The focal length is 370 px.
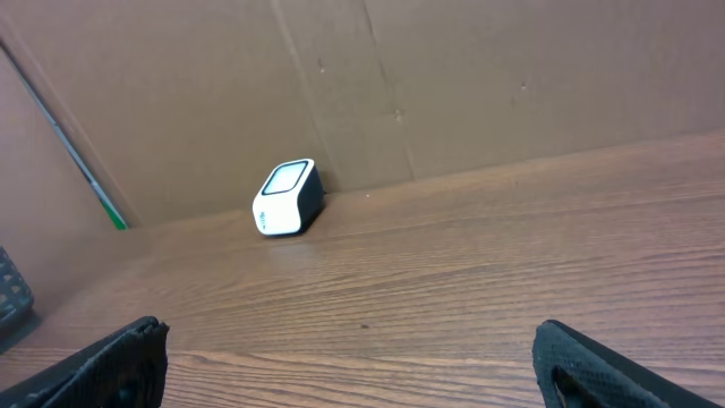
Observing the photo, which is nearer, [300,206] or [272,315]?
[272,315]

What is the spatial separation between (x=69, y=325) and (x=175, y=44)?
1.688 ft

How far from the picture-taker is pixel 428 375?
292 mm

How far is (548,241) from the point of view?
387 mm

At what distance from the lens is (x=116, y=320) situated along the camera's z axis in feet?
1.767

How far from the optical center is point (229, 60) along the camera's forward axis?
660 mm

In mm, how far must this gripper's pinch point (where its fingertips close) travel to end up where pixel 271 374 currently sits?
295

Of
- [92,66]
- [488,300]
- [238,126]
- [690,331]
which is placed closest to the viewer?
[690,331]

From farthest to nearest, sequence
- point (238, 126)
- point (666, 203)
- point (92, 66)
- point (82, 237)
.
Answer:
point (82, 237) > point (92, 66) > point (238, 126) > point (666, 203)

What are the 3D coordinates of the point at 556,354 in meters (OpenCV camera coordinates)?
(0.046, 0.035, 0.085)

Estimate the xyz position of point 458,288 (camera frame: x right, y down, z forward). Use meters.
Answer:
(0.100, 0.086, 0.369)

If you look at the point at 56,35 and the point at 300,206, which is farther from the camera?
the point at 56,35

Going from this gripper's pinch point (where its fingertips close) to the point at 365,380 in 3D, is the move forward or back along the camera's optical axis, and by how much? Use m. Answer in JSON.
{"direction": "forward", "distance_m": 0.213}

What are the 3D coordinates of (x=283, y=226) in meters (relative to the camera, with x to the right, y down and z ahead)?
(-0.121, 0.038, 0.590)

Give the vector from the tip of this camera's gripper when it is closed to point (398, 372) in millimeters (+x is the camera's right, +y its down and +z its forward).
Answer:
(33, 106, 210)

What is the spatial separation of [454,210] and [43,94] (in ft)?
3.299

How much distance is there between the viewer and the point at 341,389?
0.308 m

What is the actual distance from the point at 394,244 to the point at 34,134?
99.1 cm

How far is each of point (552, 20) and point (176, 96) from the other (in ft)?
2.232

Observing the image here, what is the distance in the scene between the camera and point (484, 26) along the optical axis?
50.6 centimetres

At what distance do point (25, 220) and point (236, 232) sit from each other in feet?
2.046

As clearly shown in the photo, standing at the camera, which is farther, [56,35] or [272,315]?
[56,35]

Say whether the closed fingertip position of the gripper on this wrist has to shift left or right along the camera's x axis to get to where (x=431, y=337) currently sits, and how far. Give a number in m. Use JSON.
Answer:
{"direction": "right", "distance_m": 0.064}

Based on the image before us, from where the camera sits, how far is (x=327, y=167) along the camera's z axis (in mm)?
697

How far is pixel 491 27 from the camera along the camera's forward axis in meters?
0.505

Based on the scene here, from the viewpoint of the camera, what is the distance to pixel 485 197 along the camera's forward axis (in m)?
0.511

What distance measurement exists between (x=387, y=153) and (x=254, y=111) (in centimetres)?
26.7
